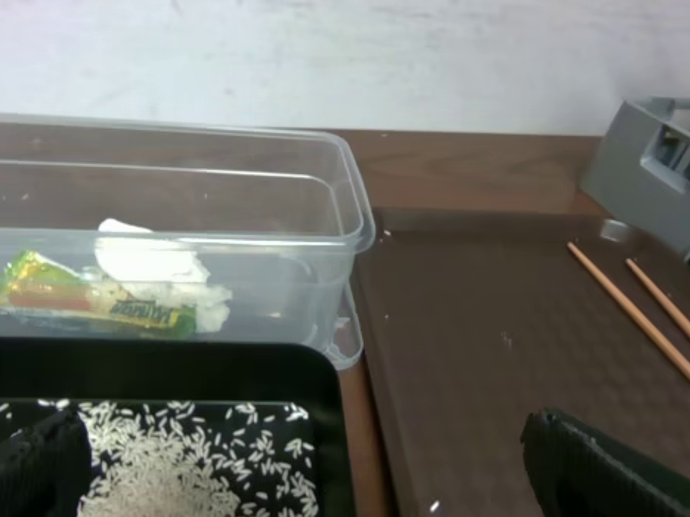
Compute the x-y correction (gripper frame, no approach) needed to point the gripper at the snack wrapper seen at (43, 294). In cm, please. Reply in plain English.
It's 14 cm left and 5 cm down in the gripper's frame.
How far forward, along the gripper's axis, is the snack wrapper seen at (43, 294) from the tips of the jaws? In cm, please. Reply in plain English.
About 15 cm along the axis.
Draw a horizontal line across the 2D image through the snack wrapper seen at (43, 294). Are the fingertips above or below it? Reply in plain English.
The fingertips appear below the snack wrapper seen at (43, 294) in the 2D image.
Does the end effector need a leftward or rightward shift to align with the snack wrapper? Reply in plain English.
Hmm, left.
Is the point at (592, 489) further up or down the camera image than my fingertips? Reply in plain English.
The point at (592, 489) is further down in the camera image.
